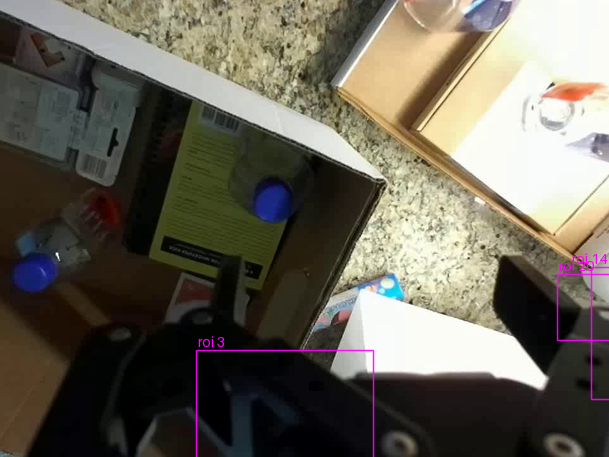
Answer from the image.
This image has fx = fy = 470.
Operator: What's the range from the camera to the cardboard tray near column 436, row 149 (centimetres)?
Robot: 54.5 centimetres.
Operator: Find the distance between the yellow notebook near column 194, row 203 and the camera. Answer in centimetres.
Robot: 52.0 centimetres.
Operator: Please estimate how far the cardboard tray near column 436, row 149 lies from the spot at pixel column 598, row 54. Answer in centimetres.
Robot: 20.7 centimetres.
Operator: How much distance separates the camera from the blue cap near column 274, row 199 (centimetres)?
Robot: 33.2 centimetres.
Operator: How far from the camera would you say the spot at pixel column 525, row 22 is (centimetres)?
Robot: 49.6 centimetres.
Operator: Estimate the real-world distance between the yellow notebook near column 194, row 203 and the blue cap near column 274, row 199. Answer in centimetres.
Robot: 21.3 centimetres.
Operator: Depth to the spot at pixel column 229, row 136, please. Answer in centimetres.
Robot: 49.5 centimetres.
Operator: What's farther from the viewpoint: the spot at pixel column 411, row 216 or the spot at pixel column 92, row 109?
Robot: The spot at pixel column 411, row 216.
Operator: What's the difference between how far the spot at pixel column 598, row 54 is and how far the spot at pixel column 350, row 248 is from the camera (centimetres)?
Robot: 22.0 centimetres.
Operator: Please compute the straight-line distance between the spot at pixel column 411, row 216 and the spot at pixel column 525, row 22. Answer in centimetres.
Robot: 24.2 centimetres.
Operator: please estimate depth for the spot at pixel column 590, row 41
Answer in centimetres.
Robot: 53.2 centimetres.
